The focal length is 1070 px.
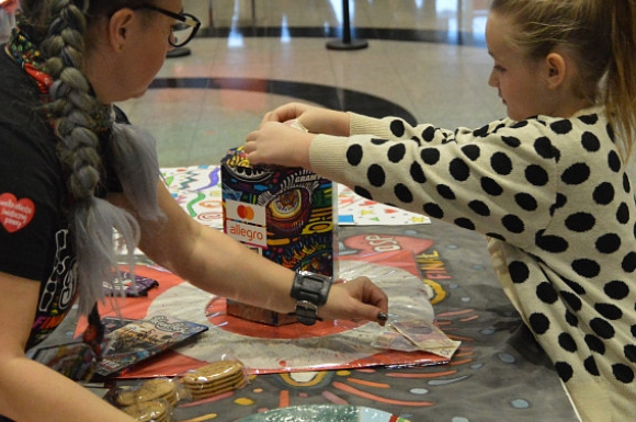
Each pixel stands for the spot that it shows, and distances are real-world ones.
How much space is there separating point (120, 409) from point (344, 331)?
453 millimetres

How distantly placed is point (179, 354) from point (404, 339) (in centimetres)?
34

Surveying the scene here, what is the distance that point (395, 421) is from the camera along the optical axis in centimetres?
132

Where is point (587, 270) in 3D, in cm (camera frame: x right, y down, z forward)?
(38, 8, 152)

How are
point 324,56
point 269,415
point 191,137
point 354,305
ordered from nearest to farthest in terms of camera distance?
point 269,415
point 354,305
point 191,137
point 324,56

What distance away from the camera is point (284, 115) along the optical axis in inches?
70.2

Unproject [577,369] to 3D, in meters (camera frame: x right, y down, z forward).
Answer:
(0.36, 0.22, 1.51)

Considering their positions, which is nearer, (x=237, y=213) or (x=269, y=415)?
(x=269, y=415)

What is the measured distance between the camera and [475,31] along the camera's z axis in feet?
27.6

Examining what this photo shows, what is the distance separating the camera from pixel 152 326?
1682 mm

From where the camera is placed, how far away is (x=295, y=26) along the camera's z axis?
8.78 meters

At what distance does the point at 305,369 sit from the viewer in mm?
1530

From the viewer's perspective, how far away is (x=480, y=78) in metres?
6.65

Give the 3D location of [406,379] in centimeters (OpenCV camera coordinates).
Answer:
(12, 24, 150)

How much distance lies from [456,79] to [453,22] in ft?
7.49

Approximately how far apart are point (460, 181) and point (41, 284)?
23.5 inches

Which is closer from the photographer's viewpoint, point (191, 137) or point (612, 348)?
point (612, 348)

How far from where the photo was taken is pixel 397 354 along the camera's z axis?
158 cm

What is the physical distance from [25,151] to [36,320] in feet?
0.82

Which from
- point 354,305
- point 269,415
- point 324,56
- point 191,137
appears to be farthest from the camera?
point 324,56

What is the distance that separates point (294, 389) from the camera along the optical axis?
1476 millimetres

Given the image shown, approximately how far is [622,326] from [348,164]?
1.48 ft

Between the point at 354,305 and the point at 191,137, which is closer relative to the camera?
the point at 354,305
